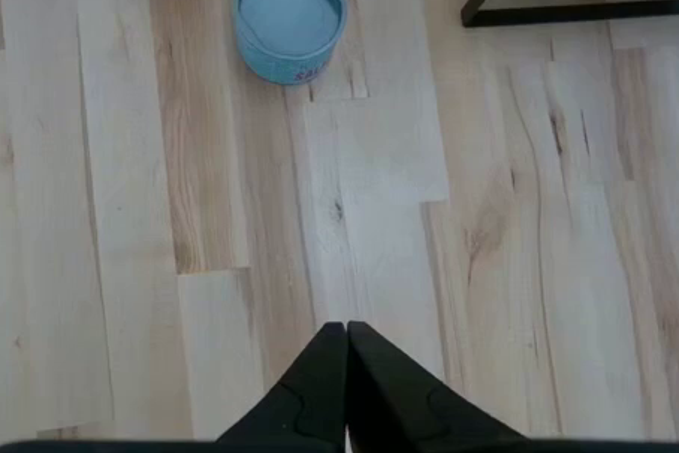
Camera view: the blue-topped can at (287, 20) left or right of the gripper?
My answer: left.

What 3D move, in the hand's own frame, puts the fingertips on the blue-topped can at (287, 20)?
Shift 1.7 cm left, 9.0 cm up and 21.8 cm forward.

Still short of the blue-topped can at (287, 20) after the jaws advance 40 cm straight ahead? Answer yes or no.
No

